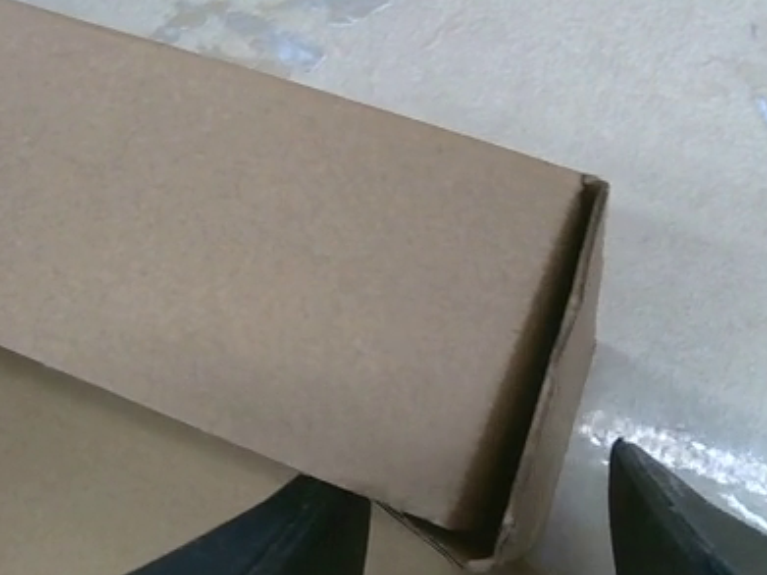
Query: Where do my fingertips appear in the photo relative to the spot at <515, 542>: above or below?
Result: Above
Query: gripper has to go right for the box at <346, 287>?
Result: No
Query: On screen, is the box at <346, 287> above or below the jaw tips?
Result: Above
